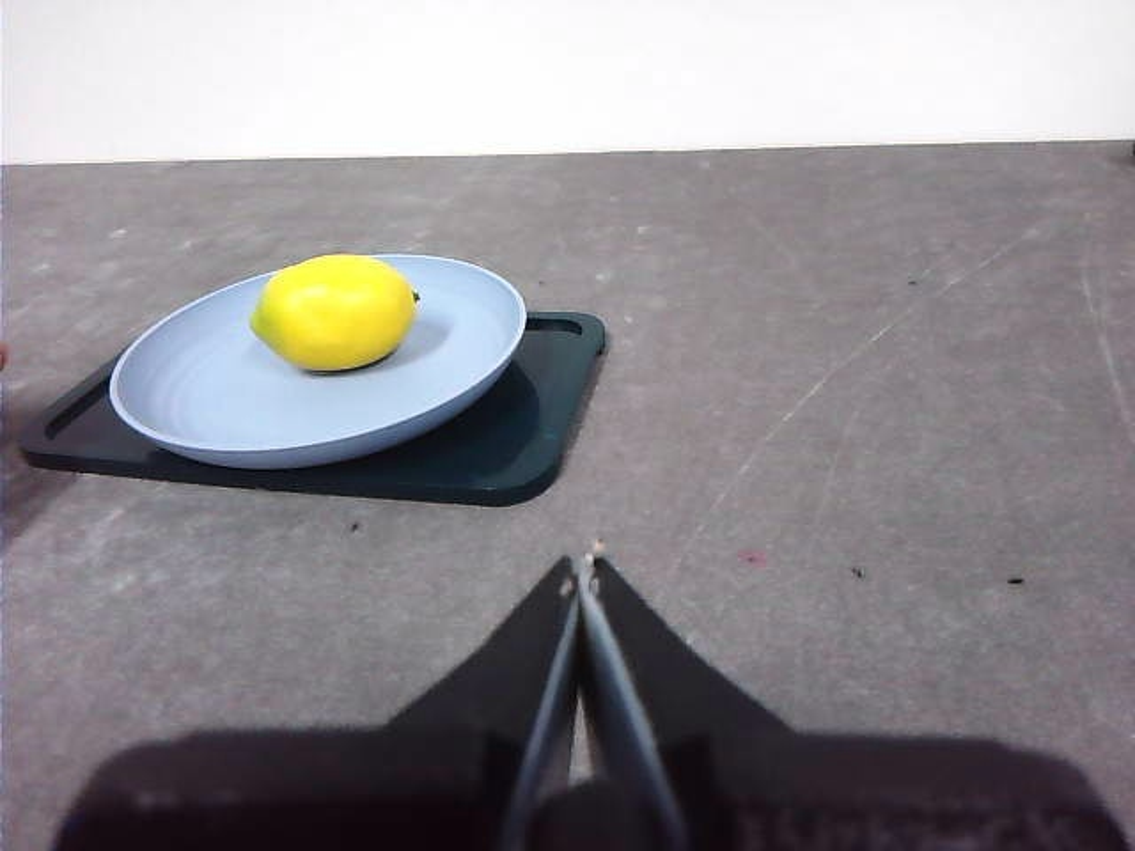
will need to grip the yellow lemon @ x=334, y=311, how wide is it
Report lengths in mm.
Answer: 77
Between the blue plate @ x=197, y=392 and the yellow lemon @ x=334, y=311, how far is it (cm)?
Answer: 8.5
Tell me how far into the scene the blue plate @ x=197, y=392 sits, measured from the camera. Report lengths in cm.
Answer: 40.1
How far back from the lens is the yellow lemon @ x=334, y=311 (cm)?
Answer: 38.1
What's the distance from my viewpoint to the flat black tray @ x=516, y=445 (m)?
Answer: 0.353
